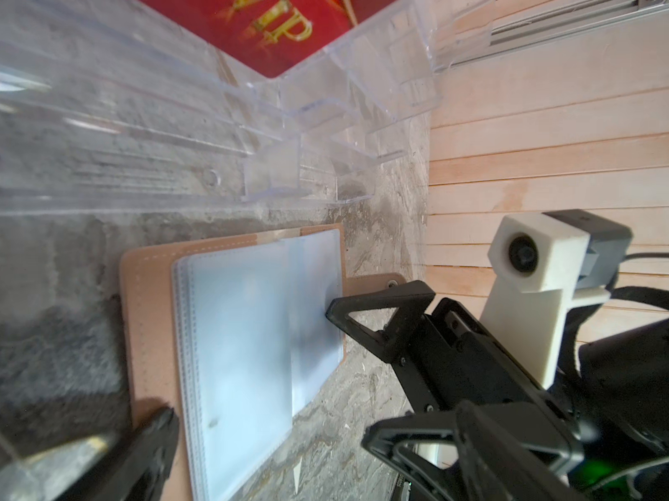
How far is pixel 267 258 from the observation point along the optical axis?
0.136 meters

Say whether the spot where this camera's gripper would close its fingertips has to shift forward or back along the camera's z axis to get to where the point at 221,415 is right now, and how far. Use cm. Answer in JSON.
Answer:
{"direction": "forward", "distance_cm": 1.7}

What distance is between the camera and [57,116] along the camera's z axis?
2.62 inches

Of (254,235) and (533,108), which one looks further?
(533,108)

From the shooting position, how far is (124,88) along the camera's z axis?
0.264 feet

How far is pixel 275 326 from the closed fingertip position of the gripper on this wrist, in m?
0.055

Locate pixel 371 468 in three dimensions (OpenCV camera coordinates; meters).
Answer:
(0.041, 0.232, 0.318)

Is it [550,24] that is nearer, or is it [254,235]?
[254,235]

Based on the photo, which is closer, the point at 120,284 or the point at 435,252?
the point at 120,284

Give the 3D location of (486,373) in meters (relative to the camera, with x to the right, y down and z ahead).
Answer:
(0.078, 0.060, 0.151)

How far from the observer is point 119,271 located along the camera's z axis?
0.080 meters

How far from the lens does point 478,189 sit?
0.665 metres

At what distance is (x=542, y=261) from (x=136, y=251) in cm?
15.4

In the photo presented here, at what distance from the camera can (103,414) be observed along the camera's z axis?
0.077 meters

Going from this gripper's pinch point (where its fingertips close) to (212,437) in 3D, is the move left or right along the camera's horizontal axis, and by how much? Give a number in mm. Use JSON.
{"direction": "left", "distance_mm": 42}

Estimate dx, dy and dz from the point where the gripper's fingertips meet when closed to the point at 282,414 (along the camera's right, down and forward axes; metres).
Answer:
(-0.021, 0.031, 0.054)

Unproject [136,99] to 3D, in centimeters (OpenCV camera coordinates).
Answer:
(-6.1, -4.4, 8.4)

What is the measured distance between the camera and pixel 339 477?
23.6 cm

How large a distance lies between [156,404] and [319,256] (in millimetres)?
114

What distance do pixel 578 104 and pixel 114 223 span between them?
78.1 centimetres

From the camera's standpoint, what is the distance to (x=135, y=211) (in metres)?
0.084

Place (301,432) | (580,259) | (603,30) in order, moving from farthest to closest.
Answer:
1. (603,30)
2. (301,432)
3. (580,259)

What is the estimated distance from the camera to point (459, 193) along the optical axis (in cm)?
68.1

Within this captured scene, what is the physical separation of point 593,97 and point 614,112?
0.147ft

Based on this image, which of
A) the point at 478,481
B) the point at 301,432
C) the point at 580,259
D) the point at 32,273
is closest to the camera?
the point at 32,273

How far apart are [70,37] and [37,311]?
0.216 feet

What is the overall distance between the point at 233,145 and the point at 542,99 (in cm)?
71.3
